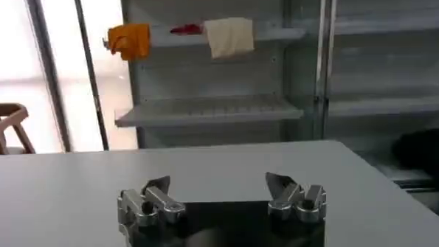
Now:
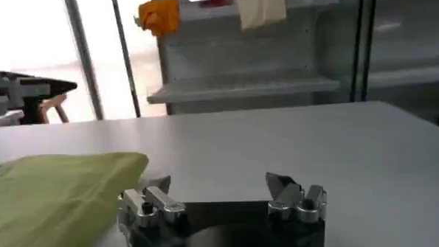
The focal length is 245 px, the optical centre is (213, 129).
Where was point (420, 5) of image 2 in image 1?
[373, 42]
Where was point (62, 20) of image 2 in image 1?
[26, 34]
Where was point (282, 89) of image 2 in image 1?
[251, 116]
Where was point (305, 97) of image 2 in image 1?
[274, 122]
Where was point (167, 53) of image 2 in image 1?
[137, 74]
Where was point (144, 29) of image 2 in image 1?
[113, 52]
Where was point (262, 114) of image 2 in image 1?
[226, 152]
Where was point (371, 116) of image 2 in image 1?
[327, 158]
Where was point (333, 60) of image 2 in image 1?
[299, 88]
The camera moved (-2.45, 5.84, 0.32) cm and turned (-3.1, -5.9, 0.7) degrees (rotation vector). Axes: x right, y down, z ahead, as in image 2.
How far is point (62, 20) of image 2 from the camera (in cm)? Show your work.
Match in image 1: (26, 34)
Lens distortion: small
Without the rotation = (26, 34) rotated by (3.1, 5.9, -0.7) degrees = (59, 28)
Parallax in y = 28 - 20 = 8 px, too small to triangulate
Estimated depth ≈ 177.6 cm
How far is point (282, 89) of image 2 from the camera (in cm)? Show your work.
Match in image 1: (251, 116)
Lens distortion: small
Without the rotation = (251, 116) rotated by (3.1, 5.9, -0.7) degrees = (277, 102)
Parallax in y = 102 - 89 = 13 px
Pixels from centre = 102 - 129 = -27 px
Depth = (focal length · move down - pixels from centre · move ahead) / parallax = (245 · 5.84 - (-27) · 0.32) / 13 = (1430.8 - (-8.64)) / 13 = 1439.44 / 13 = 110.7 cm
